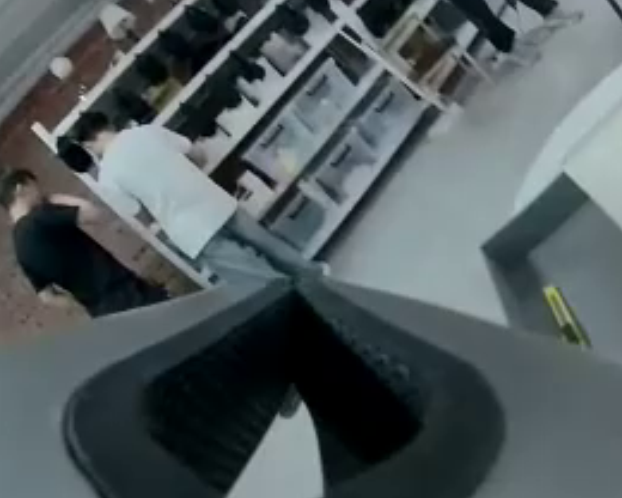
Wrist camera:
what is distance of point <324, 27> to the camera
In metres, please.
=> 2.17
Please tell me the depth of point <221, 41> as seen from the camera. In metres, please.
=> 2.03
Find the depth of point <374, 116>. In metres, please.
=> 2.31
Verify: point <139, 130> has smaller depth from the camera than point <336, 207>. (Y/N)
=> Y
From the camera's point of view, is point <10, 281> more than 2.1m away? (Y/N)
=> Y
